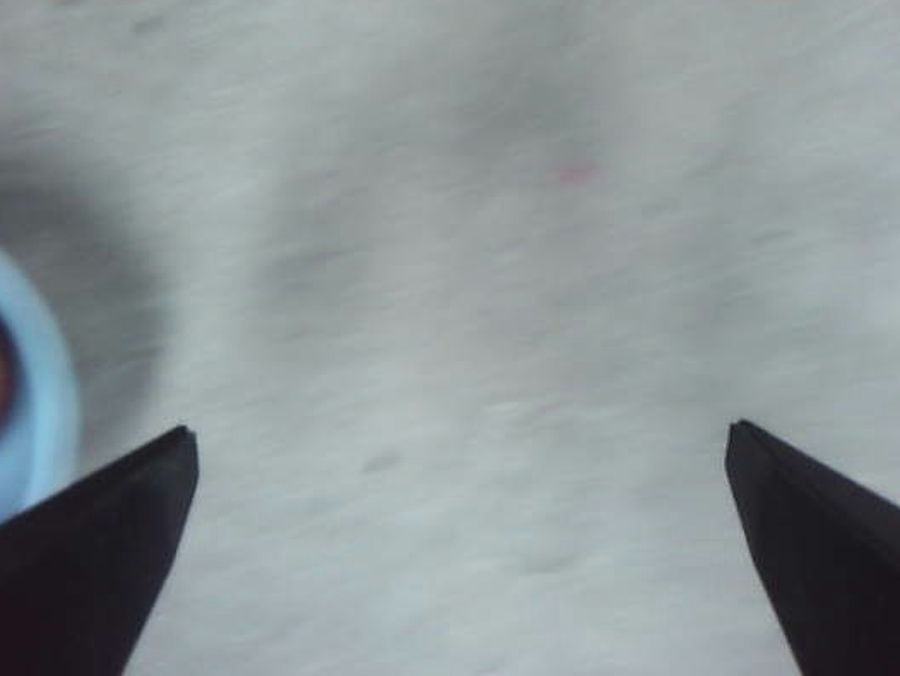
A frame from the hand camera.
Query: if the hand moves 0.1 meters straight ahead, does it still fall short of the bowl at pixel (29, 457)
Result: no
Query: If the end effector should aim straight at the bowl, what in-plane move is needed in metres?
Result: 0.122 meters left / 0.057 meters down
